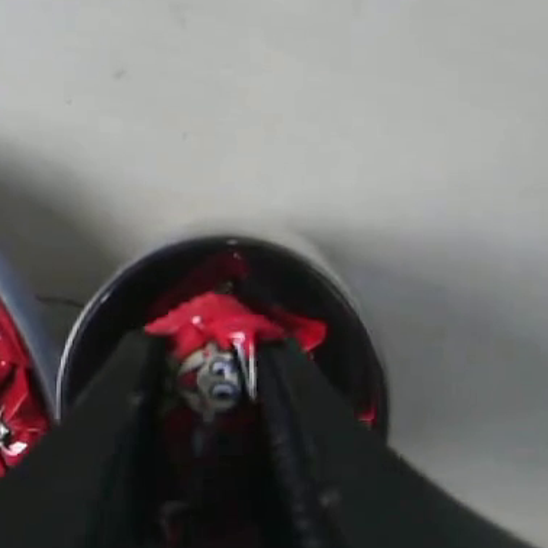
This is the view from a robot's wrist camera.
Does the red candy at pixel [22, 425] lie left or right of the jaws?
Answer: Left
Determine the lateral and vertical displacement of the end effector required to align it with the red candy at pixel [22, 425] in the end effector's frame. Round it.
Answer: Left: 5 centimeters, then down: 6 centimeters
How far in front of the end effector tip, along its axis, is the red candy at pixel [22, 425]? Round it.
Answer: 6 centimeters
